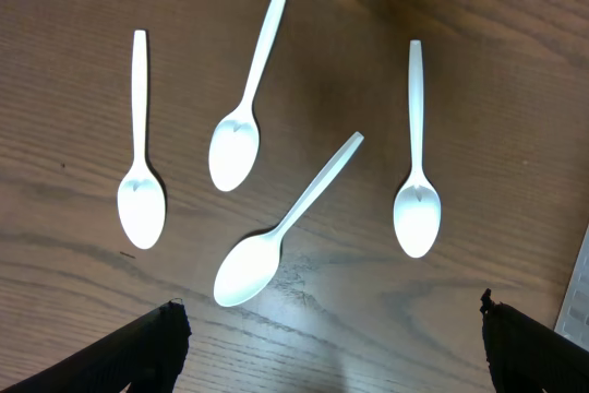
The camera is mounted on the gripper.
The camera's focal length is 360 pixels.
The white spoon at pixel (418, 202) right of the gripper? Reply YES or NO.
YES
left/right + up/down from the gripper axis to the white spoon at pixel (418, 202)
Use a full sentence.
To center the white spoon at pixel (418, 202) on the tool axis, the gripper moves 0.069 metres right and 0.055 metres down.
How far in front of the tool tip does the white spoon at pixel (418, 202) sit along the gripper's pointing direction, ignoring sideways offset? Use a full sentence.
In the pointing direction, the distance still to close between the jaws and the white spoon at pixel (418, 202) is 0.179 metres.
